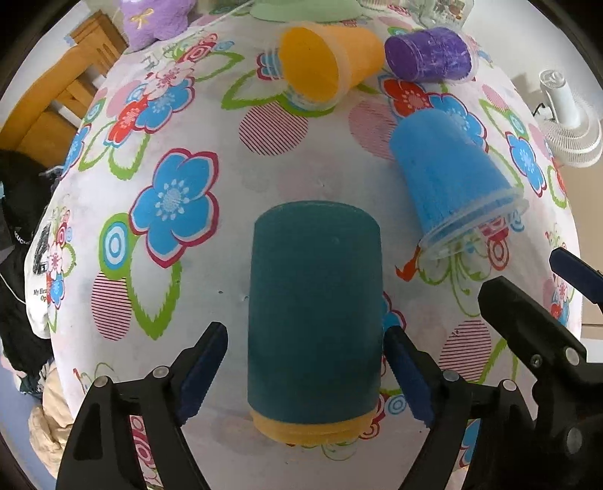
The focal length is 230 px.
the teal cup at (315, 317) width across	6.1 cm.
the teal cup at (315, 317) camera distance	8.7 cm.
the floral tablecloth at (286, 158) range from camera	15.3 cm.
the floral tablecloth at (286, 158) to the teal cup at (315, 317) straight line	11.6 cm.
